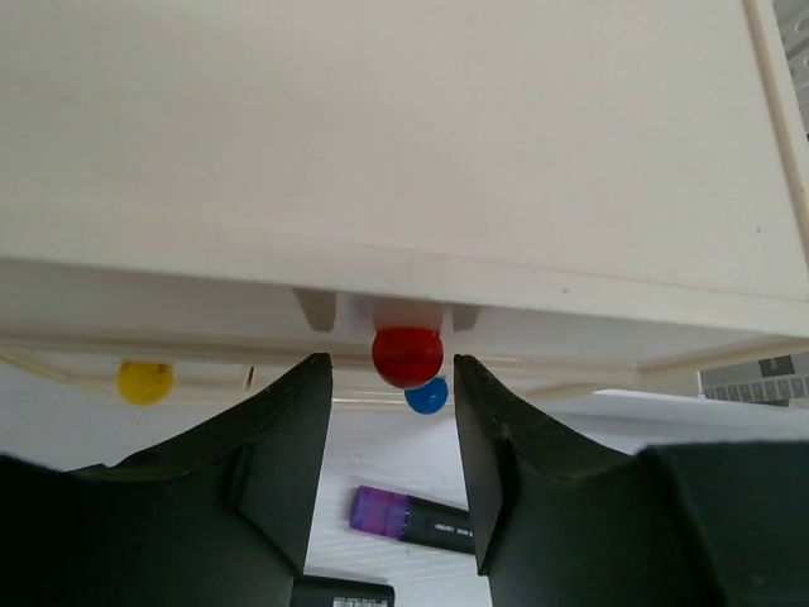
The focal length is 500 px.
(1) The purple highlighter closer than 44 cm to the fingertips?
Solution: Yes
